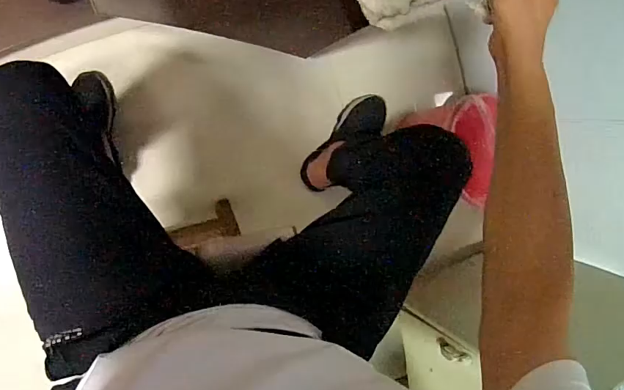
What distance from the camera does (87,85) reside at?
0.862 m

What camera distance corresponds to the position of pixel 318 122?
1.095 metres

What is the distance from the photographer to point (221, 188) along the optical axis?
101.4 centimetres

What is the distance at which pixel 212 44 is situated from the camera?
1042 mm

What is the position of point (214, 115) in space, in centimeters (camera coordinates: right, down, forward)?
(-22.2, -18.9, 102.9)

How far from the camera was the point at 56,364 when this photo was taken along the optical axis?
0.412 m

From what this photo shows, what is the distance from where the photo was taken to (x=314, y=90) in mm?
1096

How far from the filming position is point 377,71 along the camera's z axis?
113.3cm

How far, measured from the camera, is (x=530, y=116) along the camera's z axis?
374 millimetres

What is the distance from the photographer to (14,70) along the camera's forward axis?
0.421 metres
